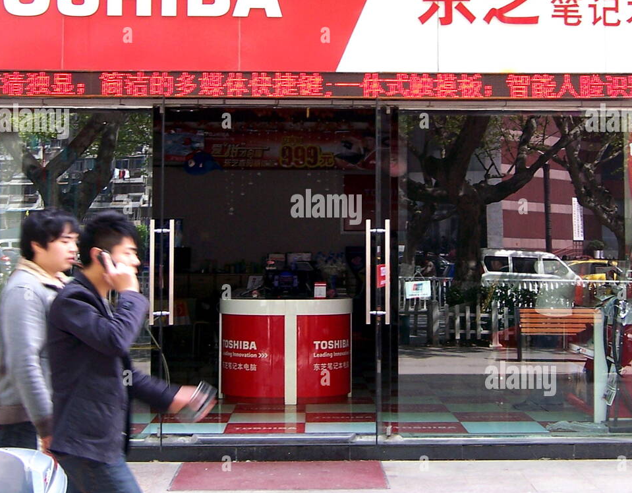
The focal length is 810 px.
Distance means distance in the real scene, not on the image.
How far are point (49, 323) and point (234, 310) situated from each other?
549 cm

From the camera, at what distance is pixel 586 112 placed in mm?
6971

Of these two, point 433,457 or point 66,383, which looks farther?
point 433,457

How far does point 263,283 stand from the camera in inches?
444

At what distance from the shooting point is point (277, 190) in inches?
493

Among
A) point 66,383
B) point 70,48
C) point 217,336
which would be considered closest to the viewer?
point 66,383

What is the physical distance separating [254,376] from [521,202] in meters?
3.35

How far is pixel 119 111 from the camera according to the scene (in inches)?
275

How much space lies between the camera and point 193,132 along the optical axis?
11.4 m

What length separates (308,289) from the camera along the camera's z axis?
435 inches

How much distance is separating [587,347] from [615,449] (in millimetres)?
901

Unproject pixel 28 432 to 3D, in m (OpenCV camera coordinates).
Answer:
(-1.38, 0.89, 3.94)

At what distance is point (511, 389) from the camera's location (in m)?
7.16

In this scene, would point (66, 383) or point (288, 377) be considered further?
point (288, 377)

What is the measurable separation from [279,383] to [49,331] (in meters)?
5.44

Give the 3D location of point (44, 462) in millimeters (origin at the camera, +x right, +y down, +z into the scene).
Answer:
(-1169, 929, 3531)

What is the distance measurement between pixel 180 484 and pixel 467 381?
8.62 ft

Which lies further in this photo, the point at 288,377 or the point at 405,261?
the point at 288,377

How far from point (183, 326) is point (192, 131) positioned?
2812 mm

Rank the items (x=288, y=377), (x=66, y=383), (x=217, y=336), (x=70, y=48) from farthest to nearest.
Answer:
(x=217, y=336), (x=288, y=377), (x=70, y=48), (x=66, y=383)

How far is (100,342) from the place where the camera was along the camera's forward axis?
122 inches

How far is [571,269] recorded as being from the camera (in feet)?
23.2

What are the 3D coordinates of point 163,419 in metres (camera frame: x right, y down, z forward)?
(-1.32, 1.50, 7.11)
